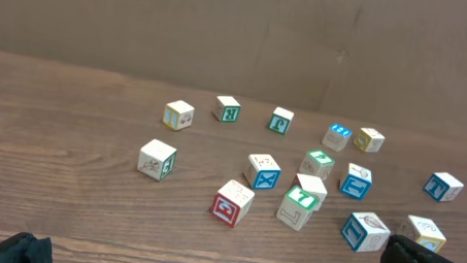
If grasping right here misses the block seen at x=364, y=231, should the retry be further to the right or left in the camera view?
right
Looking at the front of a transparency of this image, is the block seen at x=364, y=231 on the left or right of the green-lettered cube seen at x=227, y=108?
right
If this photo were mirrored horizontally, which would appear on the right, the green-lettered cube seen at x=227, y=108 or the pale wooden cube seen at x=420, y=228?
the green-lettered cube
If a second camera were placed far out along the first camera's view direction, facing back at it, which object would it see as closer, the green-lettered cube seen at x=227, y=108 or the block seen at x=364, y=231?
the green-lettered cube
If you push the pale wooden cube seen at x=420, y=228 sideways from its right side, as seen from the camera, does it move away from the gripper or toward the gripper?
toward the gripper
